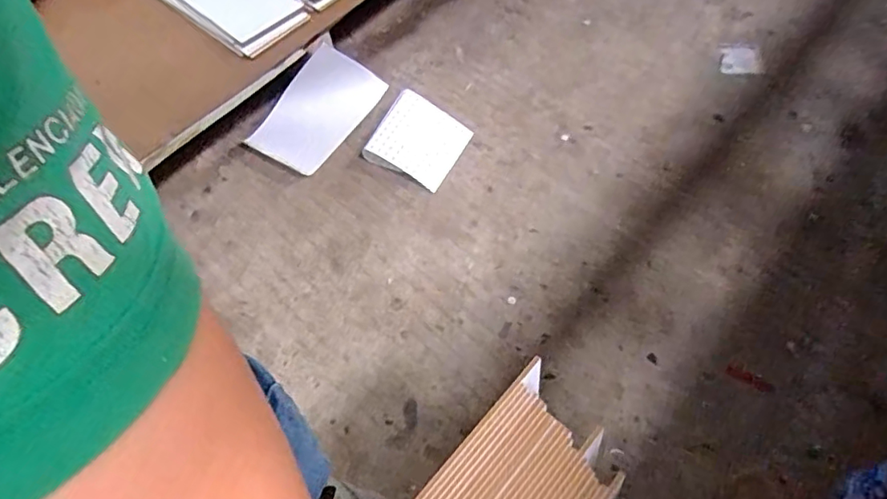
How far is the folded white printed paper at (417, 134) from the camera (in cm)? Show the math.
Opposite edges: (381, 120), (452, 168)
True span ≈ 12.6 cm
Apparent span = √((452 − 381)² + (168 − 120)²) = 86 px
Focal length ≈ 550 px
Distance from the camera = focal length × true span ÷ apparent span = 550 × 12.6 ÷ 86 = 80.6 cm
